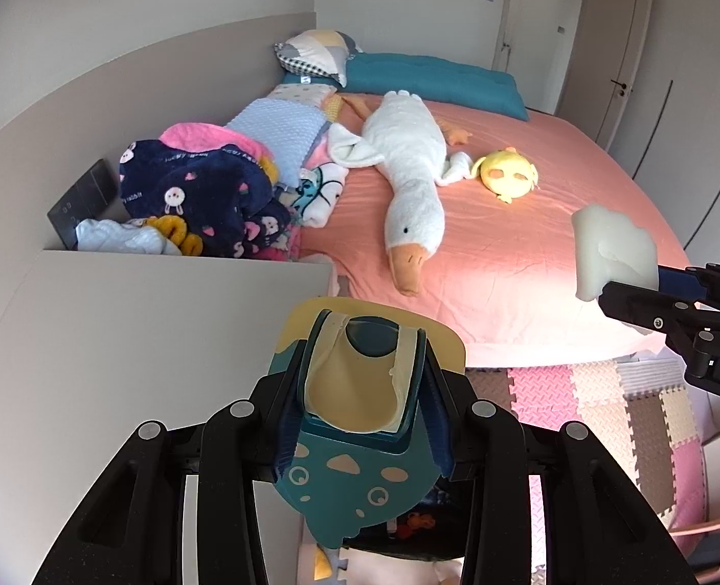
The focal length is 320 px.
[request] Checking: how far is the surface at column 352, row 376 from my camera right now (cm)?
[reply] 10.0 cm
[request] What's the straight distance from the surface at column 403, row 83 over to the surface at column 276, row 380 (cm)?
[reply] 174.1 cm
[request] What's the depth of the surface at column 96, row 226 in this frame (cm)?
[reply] 40.8 cm
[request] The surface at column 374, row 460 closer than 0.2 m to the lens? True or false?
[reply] true
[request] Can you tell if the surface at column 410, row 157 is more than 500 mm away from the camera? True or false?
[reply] true
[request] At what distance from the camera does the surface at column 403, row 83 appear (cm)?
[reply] 139.6 cm
